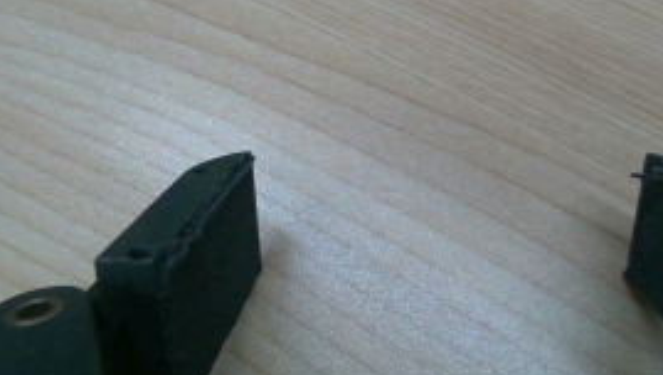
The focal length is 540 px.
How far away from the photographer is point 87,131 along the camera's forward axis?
0.127 meters

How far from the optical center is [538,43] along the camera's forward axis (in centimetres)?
12.4

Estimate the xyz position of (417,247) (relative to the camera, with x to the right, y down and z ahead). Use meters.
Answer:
(0.017, 0.012, 0.107)

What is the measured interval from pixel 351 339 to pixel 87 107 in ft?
0.266

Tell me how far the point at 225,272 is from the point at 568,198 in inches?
2.76

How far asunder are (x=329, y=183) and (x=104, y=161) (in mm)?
50

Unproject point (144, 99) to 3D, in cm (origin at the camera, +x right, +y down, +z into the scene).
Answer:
(-4.3, -2.1, 12.9)

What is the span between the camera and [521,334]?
0.318 ft

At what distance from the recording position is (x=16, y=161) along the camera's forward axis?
0.413ft

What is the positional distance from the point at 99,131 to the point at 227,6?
4.4 cm

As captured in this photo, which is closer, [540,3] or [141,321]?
[141,321]

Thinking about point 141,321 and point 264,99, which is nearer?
point 141,321

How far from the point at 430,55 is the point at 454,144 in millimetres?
25

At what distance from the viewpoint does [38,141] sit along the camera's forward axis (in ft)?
0.418

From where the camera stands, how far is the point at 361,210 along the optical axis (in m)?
0.111

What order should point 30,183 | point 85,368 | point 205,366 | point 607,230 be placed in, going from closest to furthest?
point 85,368 → point 205,366 → point 607,230 → point 30,183

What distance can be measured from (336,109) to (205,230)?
0.057 m

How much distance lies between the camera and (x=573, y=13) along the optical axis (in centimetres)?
12.7

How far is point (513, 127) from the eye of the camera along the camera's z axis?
0.115 m

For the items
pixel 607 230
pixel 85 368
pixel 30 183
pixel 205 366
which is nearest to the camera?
pixel 85 368

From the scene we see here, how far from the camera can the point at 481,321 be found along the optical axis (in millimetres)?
99

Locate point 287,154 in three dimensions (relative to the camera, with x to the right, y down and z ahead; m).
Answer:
(-0.009, -0.007, 0.119)
